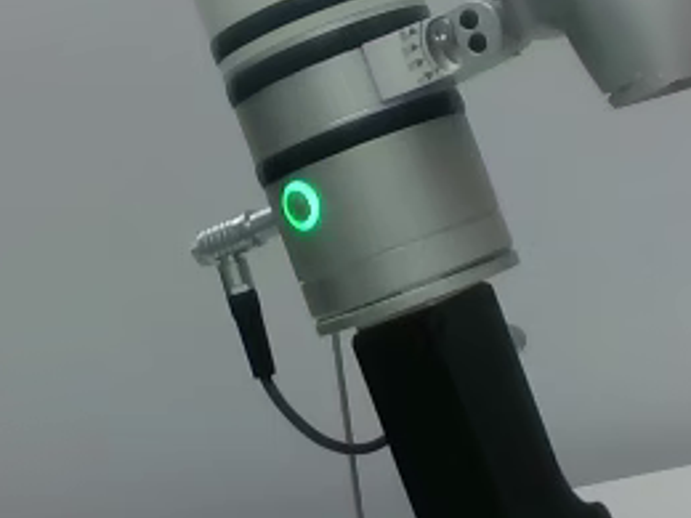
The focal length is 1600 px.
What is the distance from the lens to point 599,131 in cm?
88.1

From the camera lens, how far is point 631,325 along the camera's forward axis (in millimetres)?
902

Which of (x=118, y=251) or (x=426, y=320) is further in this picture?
(x=118, y=251)

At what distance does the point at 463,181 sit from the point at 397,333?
4.4 centimetres

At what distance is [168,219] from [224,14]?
0.446 m

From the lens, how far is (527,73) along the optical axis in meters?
0.872

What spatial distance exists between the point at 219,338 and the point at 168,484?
8.9 centimetres

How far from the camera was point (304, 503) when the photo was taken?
90.6 cm

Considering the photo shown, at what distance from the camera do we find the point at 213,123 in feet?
2.833

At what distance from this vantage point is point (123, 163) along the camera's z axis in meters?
0.863

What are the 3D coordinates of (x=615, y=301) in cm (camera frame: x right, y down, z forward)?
(15.0, 2.4, 89.9)

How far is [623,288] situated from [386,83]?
0.504m

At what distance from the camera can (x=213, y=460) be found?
2.943 ft

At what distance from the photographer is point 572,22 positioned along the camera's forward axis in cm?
40.5

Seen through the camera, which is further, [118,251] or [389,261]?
[118,251]

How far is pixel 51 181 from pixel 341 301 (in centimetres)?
46.8

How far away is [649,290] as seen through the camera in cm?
89.9

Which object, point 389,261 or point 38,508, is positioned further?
point 38,508

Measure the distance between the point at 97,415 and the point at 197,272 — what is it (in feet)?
0.323

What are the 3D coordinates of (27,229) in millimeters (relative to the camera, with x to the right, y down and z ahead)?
(-172, -16, 865)

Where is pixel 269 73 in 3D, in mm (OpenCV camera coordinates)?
(-20, -49, 425)
